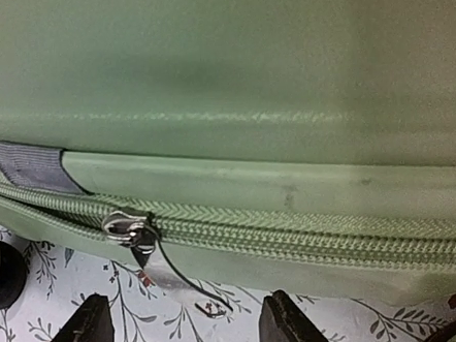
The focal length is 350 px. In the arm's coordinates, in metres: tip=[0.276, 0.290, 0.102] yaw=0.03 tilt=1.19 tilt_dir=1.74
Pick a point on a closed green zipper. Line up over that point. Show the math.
Closed green zipper: at (314, 241)
Where the gripper would land: (248, 341)
Gap right in the picture ≈ 0.038 m
Gap up in the picture ≈ 0.004 m
Picture right, in the arm's axes = (cos(yaw), sin(yaw)) = (cos(0.03), sin(0.03)) = (1.000, 0.030)
Picture up, in the arm's axes = (-sin(yaw), cos(yaw)) = (-0.030, 1.000)
Move = gap right · picture right + gap up · picture up = 0.038 · (1.000, 0.030) + 0.004 · (-0.030, 1.000) = (0.038, 0.005) m
New position = tip + move = (0.276, 0.290) + (0.038, 0.005) = (0.314, 0.295) m
Distance to move = √(0.038² + 0.005²) = 0.038 m
Lined up already (within 0.02 m)? 0.038 ≥ 0.02, so no
